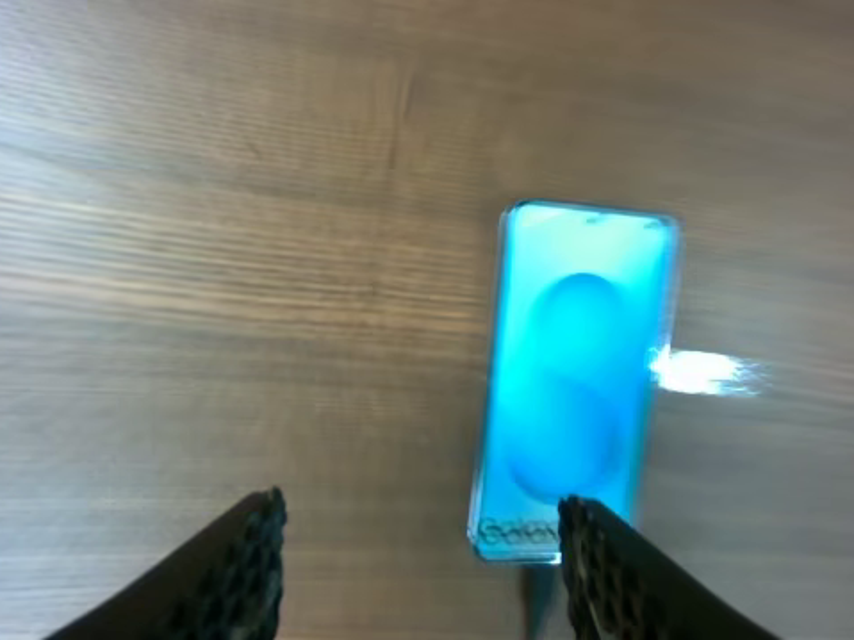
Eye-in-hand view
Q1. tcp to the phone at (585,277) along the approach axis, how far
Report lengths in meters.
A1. Roughly 0.139 meters.

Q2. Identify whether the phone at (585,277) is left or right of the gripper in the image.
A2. Going by the photo, right.

